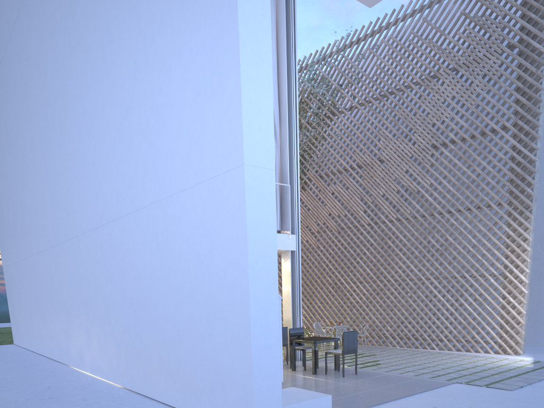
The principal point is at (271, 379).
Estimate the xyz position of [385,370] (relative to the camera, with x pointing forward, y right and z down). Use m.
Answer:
(4.25, 1.11, -0.09)

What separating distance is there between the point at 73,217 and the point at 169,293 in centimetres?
213

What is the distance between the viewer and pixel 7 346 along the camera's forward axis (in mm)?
7832

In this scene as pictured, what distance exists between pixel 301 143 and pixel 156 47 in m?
4.47

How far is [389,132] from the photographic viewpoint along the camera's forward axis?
5.66m

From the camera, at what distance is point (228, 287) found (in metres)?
2.35

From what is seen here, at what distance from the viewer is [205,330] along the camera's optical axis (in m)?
2.61

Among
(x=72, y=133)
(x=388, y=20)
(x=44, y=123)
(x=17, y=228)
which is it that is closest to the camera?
(x=72, y=133)

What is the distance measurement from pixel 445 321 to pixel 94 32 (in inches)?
179

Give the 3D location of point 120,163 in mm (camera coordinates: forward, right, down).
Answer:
(3221, -1118, -1591)

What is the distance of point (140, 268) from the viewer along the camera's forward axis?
10.5ft

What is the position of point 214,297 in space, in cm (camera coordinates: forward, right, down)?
(247, -32, -47)

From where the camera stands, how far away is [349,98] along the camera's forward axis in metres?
5.92

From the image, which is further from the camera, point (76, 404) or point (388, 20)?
point (388, 20)

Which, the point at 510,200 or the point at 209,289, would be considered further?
the point at 510,200

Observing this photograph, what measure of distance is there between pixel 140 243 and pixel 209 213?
972 mm

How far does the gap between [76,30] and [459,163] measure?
13.3 ft

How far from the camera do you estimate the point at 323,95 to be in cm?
633

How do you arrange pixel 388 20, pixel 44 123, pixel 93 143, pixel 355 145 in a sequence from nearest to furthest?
pixel 93 143
pixel 44 123
pixel 388 20
pixel 355 145

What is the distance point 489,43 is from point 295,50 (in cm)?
211

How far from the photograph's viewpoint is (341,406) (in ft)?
9.73

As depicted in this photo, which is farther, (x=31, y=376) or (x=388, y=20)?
(x=388, y=20)

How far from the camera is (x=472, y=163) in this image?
16.3 ft
